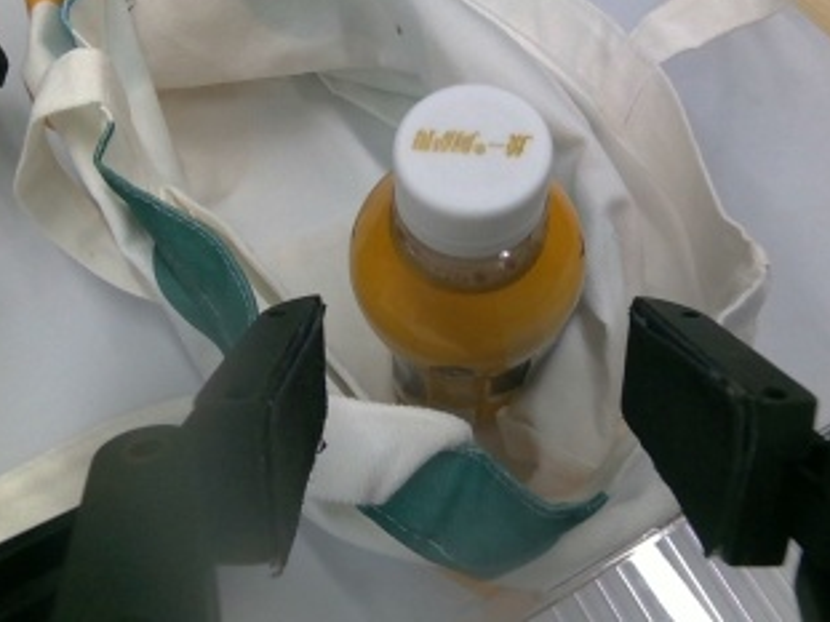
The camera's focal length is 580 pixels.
I'm curious how wide the white cap at 473,161 is.
28mm
Which one's nearer, the bottle at 465,286 or the white cap at 473,161?
The white cap.
Quick check: how far is the white cap at 473,161 from the bottle at 465,286?
roughly 31mm
